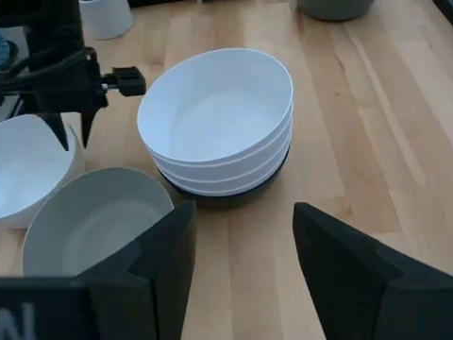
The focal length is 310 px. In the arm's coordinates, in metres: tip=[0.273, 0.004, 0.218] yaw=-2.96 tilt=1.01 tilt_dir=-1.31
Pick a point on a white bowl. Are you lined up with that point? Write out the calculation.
White bowl: pixel (6, 170)
Spot straight below the gripper: (256, 331)
Error right in the image ~ -0.327 m
Error up in the image ~ 0.200 m
Image right, in the arm's axes = (cos(yaw), sin(yaw)) = (cos(-2.96), sin(-2.96)) = (-0.984, -0.181)
Image up, in the arm's axes = (-sin(yaw), cos(yaw)) = (0.181, -0.984)
Move = error right * image right + error up * image up = -0.327 * (-0.984, -0.181) + 0.200 * (0.181, -0.984) = (0.358, -0.138) m
Goal = tip + move = (0.273, 0.004) + (0.358, -0.138) = (0.631, -0.134) m
Length of the move = sqrt(0.358**2 + (-0.138)**2) = 0.384 m
Lined up (within 0.02 m)? 0.384 >= 0.02, so no
